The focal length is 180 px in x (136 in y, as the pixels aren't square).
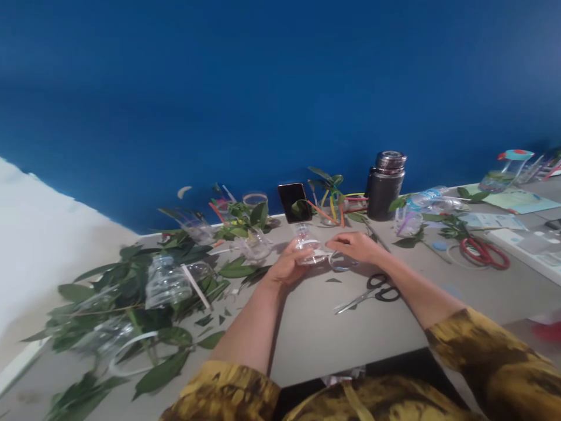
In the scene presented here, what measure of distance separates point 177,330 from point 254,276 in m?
0.168

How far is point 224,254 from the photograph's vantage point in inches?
21.97

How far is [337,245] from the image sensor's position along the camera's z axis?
372 millimetres

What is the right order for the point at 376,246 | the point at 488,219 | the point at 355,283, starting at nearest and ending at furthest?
the point at 376,246
the point at 355,283
the point at 488,219

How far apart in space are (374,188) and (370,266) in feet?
0.887

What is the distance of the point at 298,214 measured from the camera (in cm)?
55.4

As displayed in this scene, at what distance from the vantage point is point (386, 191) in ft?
1.447

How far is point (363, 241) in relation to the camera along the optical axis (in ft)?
1.144

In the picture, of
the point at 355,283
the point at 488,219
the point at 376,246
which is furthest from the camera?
the point at 488,219

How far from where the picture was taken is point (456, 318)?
225 mm

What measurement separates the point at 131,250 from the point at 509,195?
1.224m

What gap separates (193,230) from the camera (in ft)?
2.087

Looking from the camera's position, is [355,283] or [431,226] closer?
[355,283]

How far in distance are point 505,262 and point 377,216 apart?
328 millimetres

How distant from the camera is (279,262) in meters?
0.381

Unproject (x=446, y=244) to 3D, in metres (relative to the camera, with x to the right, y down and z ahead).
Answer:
(0.425, 0.119, 0.393)

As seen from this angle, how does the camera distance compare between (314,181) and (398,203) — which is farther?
(314,181)

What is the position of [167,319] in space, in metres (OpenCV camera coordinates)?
(-0.212, 0.285, 0.430)

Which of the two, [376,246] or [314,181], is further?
[314,181]

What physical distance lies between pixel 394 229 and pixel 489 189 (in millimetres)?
482

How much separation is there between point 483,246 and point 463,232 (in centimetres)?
6.1

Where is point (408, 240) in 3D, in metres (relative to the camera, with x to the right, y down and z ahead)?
(0.339, 0.109, 0.429)

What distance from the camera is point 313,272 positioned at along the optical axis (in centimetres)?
42.6
